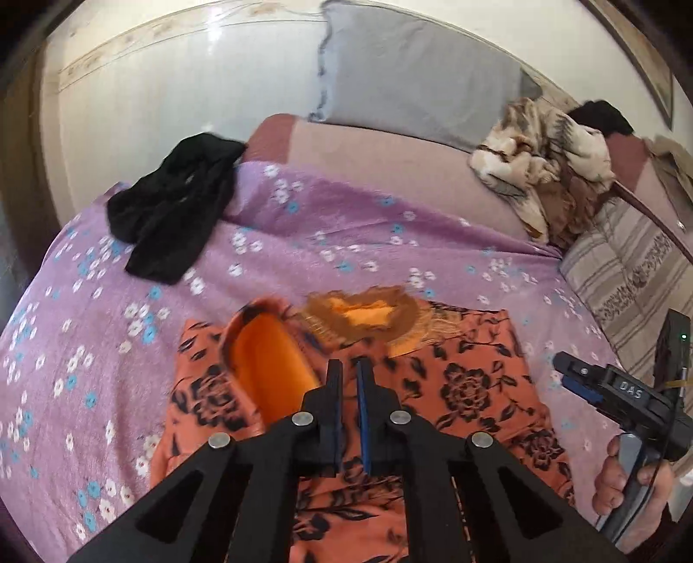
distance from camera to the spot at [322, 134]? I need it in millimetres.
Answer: approximately 469 millimeters
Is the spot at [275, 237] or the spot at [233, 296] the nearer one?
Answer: the spot at [233, 296]
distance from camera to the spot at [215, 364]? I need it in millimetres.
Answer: approximately 240 millimeters
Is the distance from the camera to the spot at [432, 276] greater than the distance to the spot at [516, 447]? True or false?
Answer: true
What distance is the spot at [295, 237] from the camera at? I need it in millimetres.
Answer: approximately 483 millimeters
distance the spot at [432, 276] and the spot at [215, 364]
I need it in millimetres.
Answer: approximately 372 millimeters
